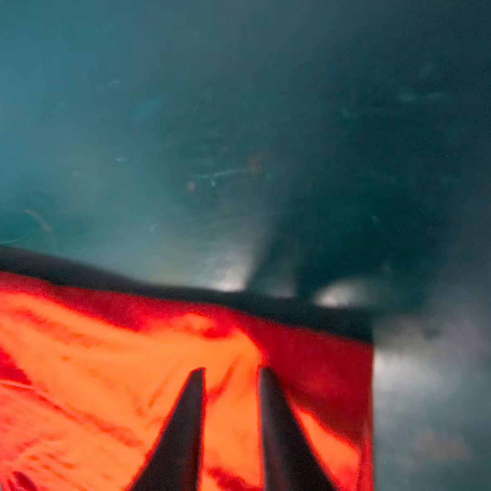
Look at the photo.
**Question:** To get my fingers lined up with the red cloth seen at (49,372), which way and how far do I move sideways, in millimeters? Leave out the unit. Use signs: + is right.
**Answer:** -111

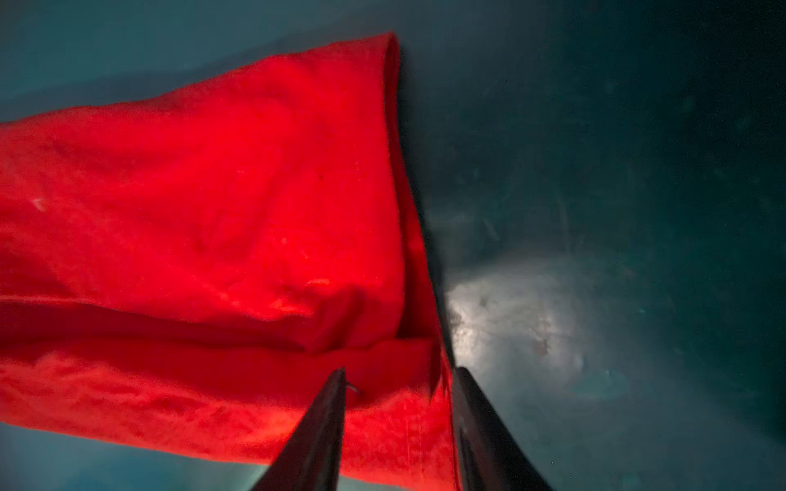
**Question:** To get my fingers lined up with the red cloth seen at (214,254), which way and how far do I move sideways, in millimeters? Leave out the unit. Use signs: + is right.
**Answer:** -82

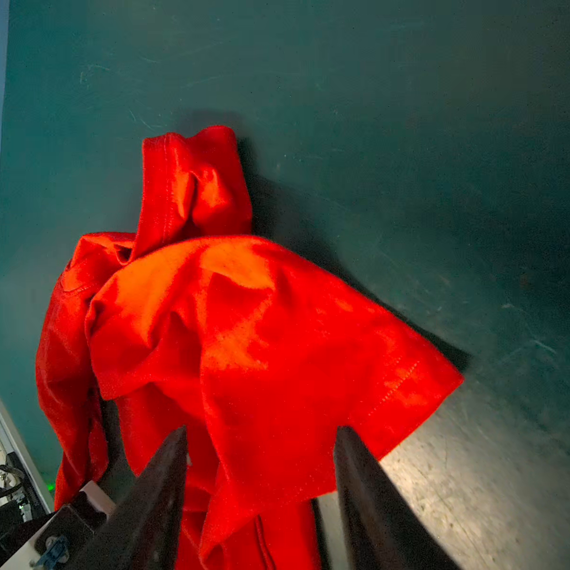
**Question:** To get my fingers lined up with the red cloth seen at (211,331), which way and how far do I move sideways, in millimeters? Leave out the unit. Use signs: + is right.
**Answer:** -24

